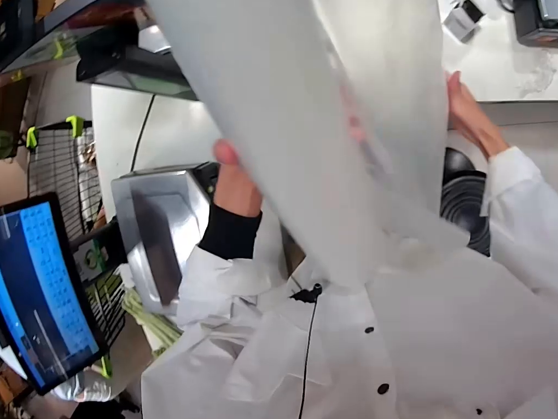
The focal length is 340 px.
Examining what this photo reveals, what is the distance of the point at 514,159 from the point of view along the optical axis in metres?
0.406

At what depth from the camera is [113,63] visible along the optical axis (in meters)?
0.417

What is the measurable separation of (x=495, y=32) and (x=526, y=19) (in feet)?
0.278

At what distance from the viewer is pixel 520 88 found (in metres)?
0.571

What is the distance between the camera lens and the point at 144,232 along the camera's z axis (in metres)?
0.769

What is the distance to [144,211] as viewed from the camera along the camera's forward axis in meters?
0.755

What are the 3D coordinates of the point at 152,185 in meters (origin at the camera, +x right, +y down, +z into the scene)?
(-0.293, -0.048, 0.735)

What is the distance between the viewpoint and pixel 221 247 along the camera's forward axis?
0.398 meters

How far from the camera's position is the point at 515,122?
1.119 meters

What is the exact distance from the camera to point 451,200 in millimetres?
912

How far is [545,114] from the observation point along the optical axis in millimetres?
1082

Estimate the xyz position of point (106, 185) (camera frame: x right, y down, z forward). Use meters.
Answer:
(-0.538, -0.060, 0.935)

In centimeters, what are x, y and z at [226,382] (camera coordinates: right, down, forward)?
(-6.4, 17.7, 31.5)

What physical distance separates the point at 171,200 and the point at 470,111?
625 mm
